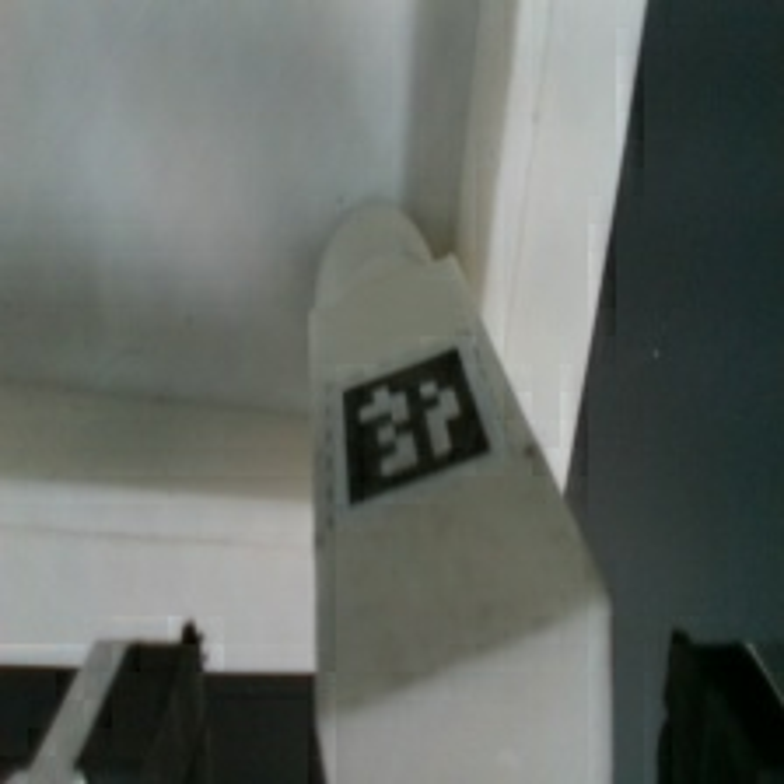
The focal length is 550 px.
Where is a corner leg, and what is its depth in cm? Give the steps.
Pixel: (439, 526)
Edges: (315, 498), (560, 493)
Apparent span = √((560 - 315)² + (498 - 493)²) = 245 px
True span ≈ 3.3 cm
Depth = focal length × true span / apparent span = 550 × 3.3 / 245 = 7.4 cm
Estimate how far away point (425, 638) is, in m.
0.062
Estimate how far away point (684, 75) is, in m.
0.149
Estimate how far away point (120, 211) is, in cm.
13.2
